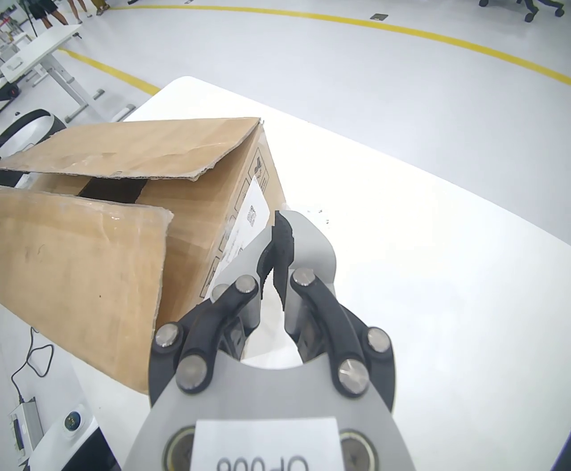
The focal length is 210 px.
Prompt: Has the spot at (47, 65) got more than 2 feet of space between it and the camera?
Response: Yes.

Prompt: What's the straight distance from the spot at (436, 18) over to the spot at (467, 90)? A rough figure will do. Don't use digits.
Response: Three feet.

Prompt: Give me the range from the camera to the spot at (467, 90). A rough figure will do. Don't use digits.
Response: Four feet.

